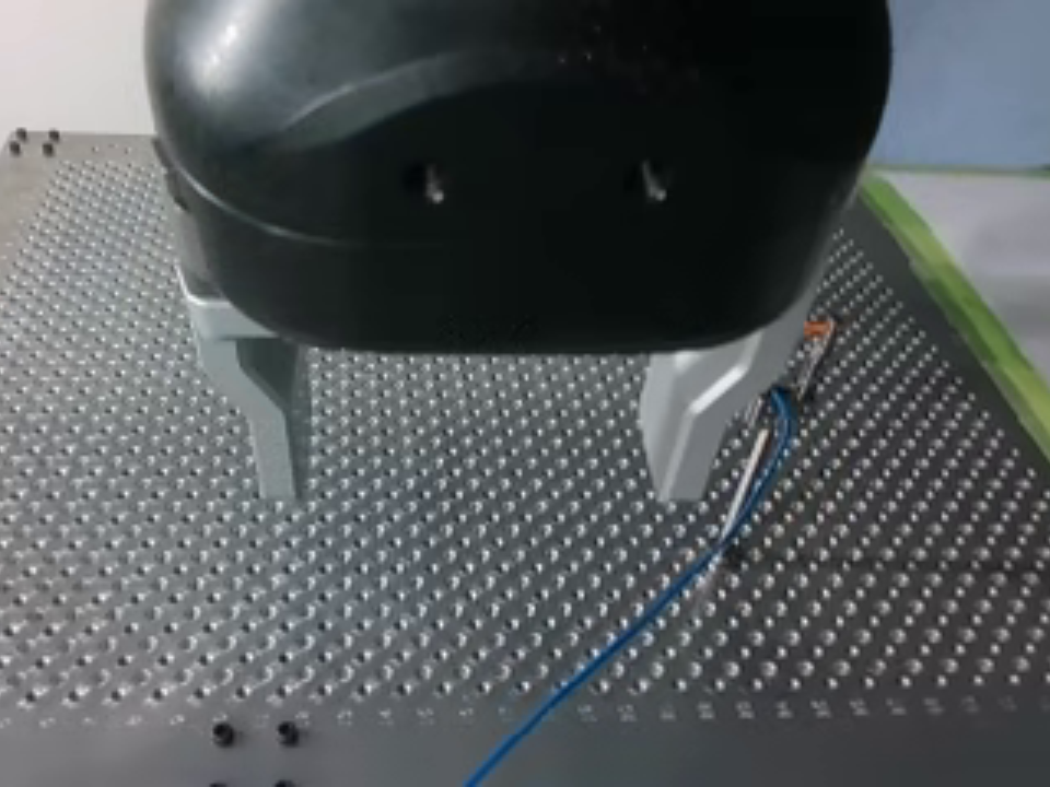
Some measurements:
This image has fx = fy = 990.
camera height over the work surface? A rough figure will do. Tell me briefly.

The camera is at 0.42 meters.

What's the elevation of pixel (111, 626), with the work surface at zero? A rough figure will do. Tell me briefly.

Its height is 0.00 meters.

